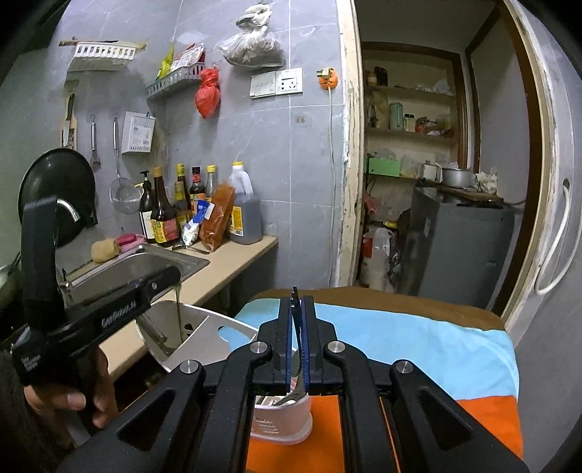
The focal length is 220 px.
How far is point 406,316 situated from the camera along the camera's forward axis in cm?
33.9

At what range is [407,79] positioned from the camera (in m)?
1.32

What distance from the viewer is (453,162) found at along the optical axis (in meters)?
1.41

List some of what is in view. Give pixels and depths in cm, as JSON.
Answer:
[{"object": "steel basin", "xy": [204, 328], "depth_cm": 19.8}, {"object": "thin chopstick", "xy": [178, 313], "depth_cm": 21.4}, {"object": "white slotted utensil holder", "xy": [282, 422], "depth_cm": 13.4}]

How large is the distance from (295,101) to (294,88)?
0.145 ft

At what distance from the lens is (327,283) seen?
0.75 metres

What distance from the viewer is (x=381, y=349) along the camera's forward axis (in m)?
0.29

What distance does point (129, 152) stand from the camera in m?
0.61

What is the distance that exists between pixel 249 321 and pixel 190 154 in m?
0.72

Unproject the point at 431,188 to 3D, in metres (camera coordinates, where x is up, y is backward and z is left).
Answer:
(0.369, -1.219, -0.906)

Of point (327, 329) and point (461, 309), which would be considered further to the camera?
point (461, 309)

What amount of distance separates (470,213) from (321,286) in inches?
30.06

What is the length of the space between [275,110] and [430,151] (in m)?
1.58

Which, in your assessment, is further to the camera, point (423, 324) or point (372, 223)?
point (372, 223)

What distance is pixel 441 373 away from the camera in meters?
0.23

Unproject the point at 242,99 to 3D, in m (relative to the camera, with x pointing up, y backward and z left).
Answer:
(0.480, -0.612, 0.167)

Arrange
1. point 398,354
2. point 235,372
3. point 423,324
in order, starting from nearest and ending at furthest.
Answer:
point 235,372
point 398,354
point 423,324

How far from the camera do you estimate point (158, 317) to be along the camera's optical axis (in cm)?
20.1
